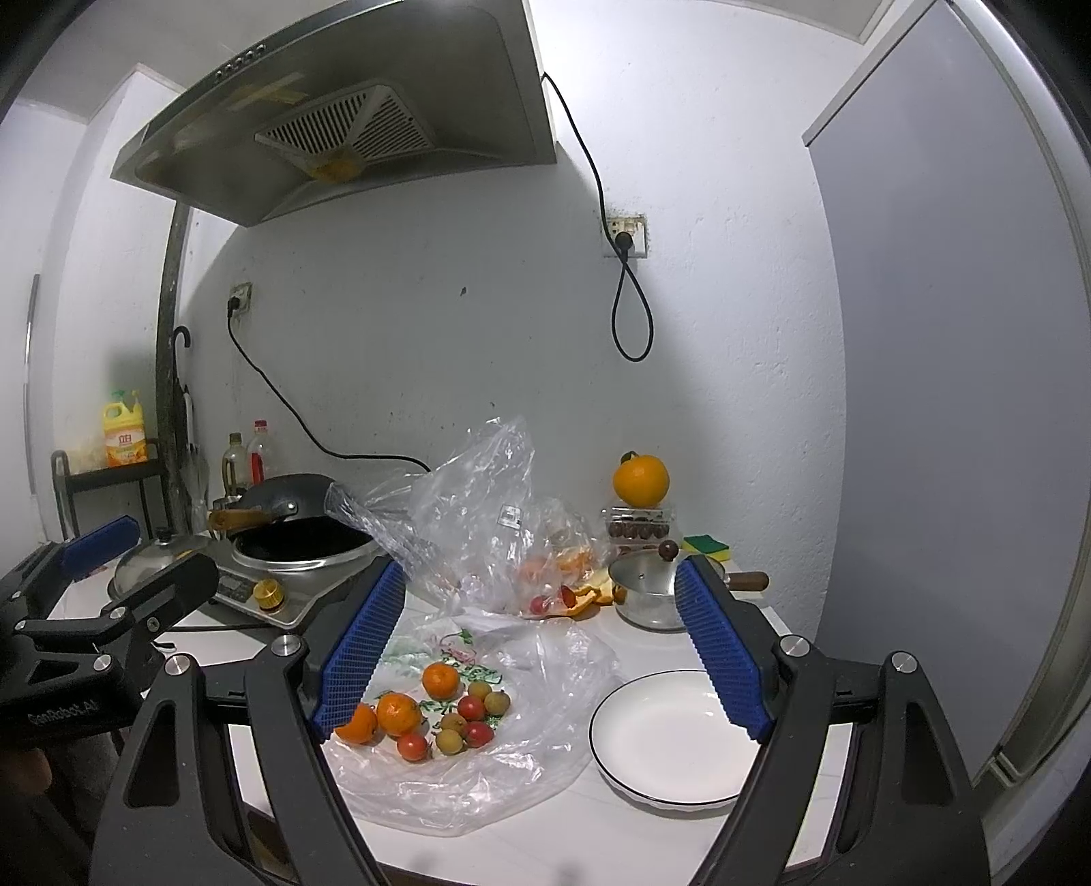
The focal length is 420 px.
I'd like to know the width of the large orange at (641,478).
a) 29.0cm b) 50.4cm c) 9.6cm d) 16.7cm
c) 9.6cm
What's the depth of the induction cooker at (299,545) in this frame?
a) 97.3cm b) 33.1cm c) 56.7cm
c) 56.7cm
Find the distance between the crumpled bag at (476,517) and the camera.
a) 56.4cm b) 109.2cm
a) 56.4cm
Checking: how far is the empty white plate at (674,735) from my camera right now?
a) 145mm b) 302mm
b) 302mm
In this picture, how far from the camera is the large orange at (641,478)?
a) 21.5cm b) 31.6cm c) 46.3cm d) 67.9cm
d) 67.9cm
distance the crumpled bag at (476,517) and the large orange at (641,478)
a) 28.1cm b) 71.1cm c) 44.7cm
a) 28.1cm
